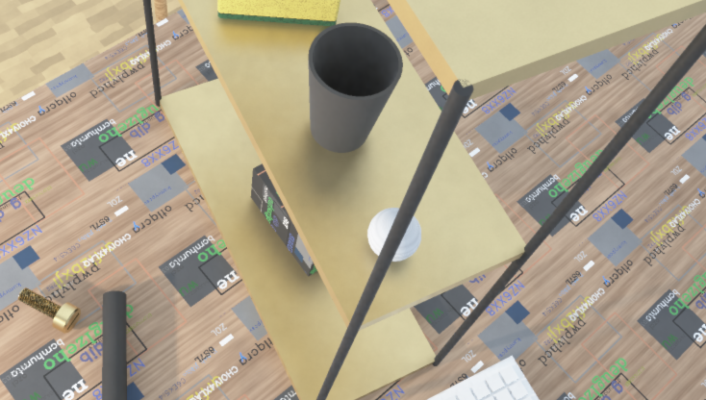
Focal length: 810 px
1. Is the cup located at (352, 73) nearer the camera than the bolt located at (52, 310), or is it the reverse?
the cup
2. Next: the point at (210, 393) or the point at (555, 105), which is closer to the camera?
the point at (210, 393)
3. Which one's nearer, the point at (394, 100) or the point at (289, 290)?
the point at (394, 100)
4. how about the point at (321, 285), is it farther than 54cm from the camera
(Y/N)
Y
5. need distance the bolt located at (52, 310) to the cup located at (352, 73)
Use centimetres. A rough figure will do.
roughly 44cm
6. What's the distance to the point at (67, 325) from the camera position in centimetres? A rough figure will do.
roughly 85cm
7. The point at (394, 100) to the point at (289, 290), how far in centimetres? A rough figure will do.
roughly 31cm
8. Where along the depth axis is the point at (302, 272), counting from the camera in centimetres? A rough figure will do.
roughly 93cm
